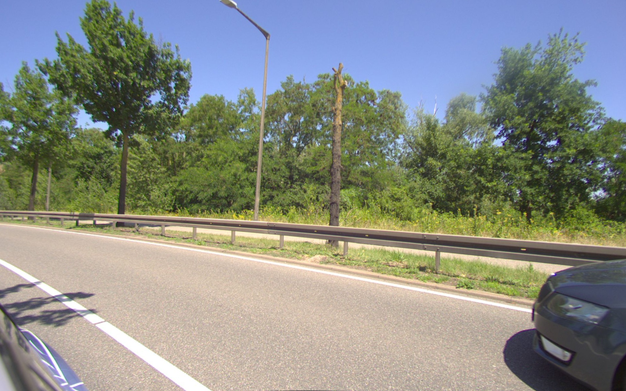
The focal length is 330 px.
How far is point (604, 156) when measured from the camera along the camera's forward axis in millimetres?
14288

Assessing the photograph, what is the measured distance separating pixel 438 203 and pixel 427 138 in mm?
4666

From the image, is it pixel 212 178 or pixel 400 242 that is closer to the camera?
pixel 400 242

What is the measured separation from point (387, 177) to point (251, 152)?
13506 millimetres

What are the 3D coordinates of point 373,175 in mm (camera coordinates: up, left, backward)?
(1512, -5259, -26379)

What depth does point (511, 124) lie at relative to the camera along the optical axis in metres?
16.1

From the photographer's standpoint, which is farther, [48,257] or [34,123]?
[34,123]

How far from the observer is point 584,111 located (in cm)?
1530

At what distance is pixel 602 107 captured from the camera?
665 inches

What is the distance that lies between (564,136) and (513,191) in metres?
3.78

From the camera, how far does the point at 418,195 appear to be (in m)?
22.6

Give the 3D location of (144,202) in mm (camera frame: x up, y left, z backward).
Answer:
(-667, 14321, -28553)

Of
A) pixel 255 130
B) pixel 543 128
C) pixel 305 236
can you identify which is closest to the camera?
pixel 305 236

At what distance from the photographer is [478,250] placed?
5.14 meters

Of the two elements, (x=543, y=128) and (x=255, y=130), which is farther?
(x=255, y=130)

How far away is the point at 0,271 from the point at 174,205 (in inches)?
1066

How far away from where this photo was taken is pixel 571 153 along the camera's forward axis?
46.6ft

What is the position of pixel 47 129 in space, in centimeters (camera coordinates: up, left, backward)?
(439, 1815, -2261)

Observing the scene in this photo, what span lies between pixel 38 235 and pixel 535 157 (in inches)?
910

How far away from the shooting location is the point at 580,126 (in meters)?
17.6

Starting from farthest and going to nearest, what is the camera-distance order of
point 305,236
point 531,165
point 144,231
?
point 531,165 > point 144,231 > point 305,236

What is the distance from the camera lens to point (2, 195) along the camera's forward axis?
132 feet

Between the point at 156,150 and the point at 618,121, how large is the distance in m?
35.2
